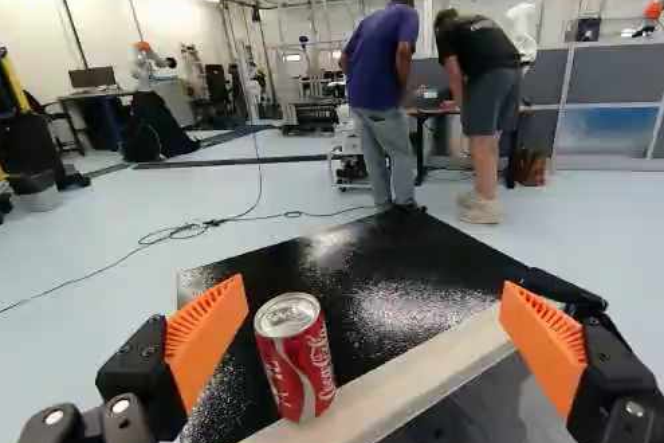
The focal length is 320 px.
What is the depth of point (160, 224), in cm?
271.2
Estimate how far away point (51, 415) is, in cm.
9.7
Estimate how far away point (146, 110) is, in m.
4.754
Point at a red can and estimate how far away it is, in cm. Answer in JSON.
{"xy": [290, 322], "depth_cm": 25.8}
